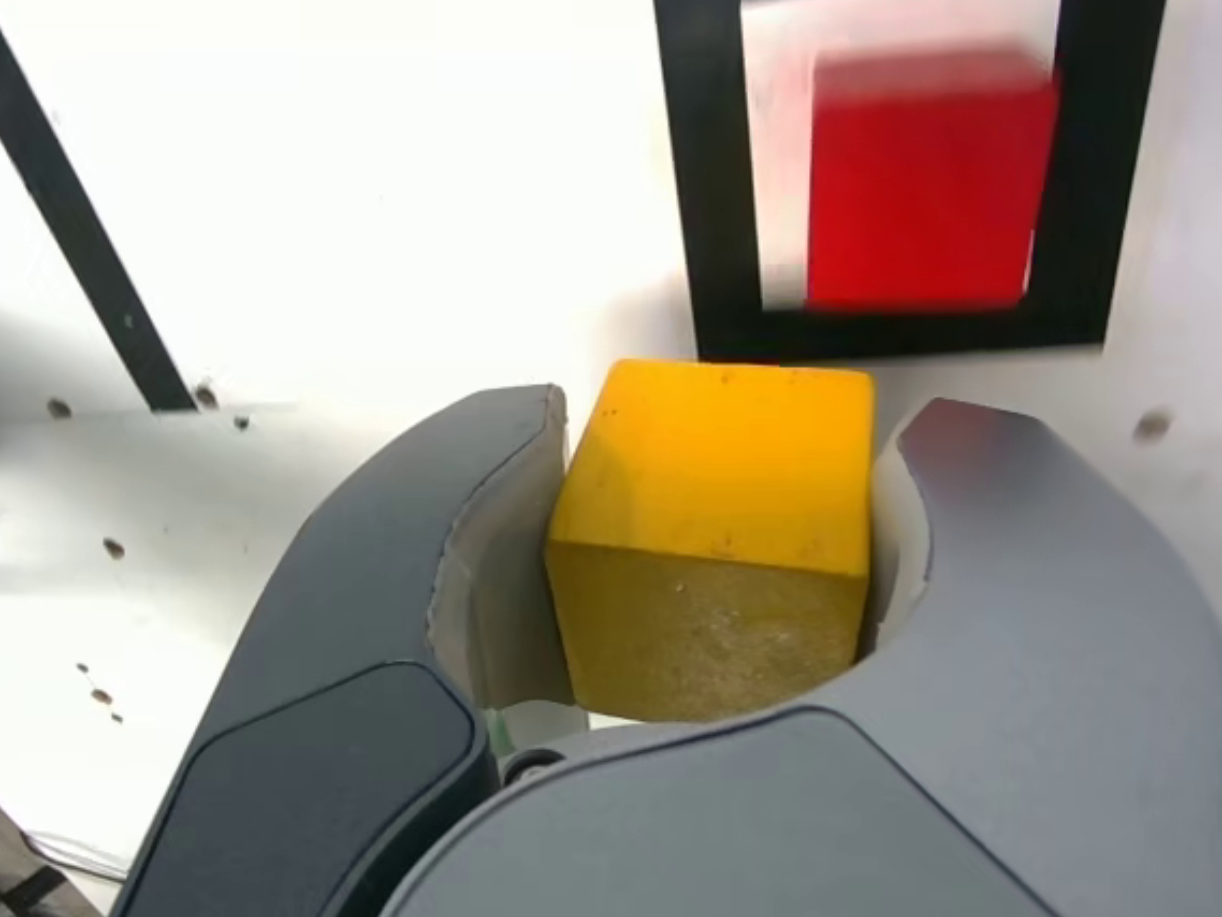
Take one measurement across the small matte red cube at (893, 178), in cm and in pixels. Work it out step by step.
True size ≈ 4.0 cm
Opposite edges: (812, 176), (1042, 184)
Size in the image = √((1042 − 812)² + (184 − 176)²) = 230 px
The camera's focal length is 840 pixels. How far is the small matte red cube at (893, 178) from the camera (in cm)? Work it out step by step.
Distance from the camera = focal length × true size / size in the image = 840 × 4.0 / 230 = 14.6 cm
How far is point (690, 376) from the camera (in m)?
0.127
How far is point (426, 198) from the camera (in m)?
0.219
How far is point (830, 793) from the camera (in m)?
0.058
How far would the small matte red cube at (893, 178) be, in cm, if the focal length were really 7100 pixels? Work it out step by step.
Distance from the camera = focal length × true size / size in the image = 7100 × 4.0 / 230 = 123.5 cm
